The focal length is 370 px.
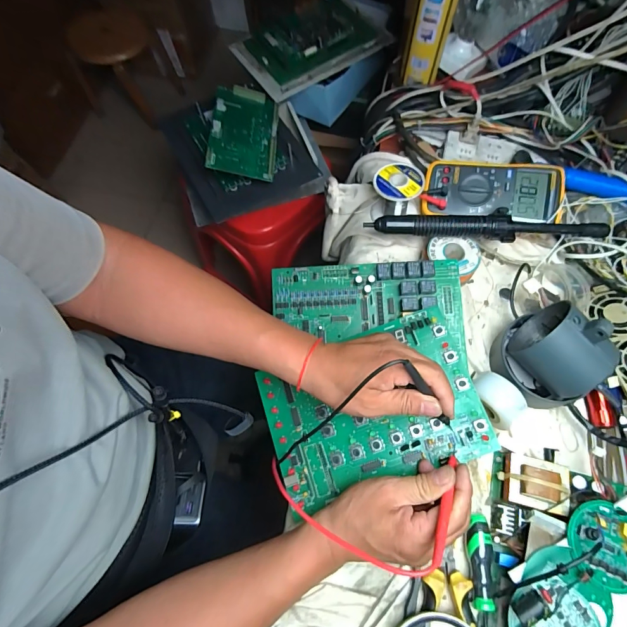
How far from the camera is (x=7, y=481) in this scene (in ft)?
0.86

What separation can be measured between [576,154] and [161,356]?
2.238 ft

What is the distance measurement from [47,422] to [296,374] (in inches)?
7.85

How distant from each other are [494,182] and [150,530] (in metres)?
0.57

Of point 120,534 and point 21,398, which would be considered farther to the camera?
point 120,534

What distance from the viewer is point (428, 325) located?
0.39 meters

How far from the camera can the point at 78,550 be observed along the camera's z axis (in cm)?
32.8

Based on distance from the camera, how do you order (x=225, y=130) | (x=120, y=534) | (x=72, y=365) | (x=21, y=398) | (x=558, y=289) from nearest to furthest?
(x=21, y=398) < (x=72, y=365) < (x=120, y=534) < (x=558, y=289) < (x=225, y=130)

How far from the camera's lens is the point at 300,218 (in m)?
0.81

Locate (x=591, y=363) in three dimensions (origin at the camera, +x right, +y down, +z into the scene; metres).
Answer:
(0.276, 0.050, 0.338)

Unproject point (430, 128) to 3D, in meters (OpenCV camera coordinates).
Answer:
(0.192, -0.294, 0.579)

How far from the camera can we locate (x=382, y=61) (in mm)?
814

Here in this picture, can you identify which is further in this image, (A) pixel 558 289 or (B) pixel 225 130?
(B) pixel 225 130

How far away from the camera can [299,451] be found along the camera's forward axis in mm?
385

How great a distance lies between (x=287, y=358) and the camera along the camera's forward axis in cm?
34.3

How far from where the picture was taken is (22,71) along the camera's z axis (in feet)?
3.98

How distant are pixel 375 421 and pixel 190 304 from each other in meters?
0.22

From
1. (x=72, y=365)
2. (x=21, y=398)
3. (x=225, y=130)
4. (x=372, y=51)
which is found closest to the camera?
(x=21, y=398)

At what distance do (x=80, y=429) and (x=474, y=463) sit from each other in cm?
38.5

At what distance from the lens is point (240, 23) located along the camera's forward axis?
1597mm

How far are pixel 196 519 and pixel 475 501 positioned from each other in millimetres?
297

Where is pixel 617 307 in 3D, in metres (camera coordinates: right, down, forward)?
(0.367, -0.007, 0.409)

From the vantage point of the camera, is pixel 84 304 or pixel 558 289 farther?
pixel 558 289
